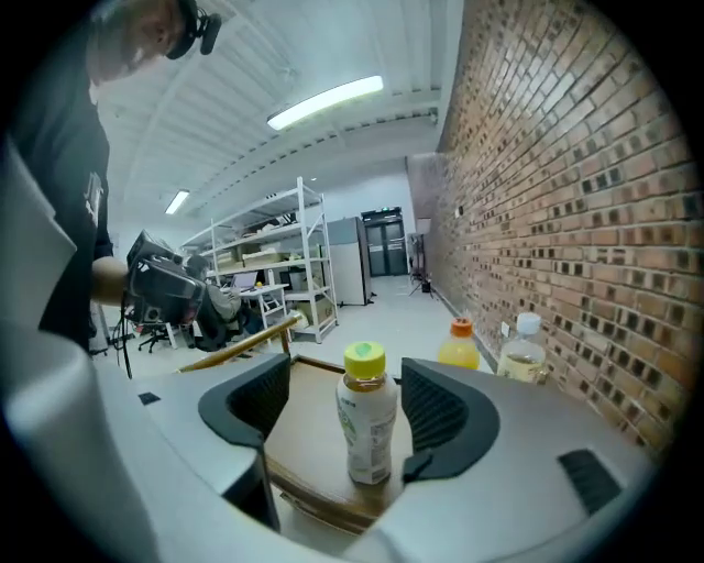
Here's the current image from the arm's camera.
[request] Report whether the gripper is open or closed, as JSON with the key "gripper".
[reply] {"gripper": "open"}
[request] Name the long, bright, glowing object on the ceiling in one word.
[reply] Light
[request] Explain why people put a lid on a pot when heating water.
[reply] A lid traps heat, so the water boils faster.
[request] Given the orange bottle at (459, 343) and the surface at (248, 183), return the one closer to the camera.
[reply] The nearer one is the orange bottle at (459, 343).
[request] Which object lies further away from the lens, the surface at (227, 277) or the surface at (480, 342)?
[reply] The surface at (227, 277).
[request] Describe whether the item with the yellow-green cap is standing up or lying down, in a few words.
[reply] Standing upright
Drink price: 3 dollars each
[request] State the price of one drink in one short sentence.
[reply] One drink costs 3 dollars.
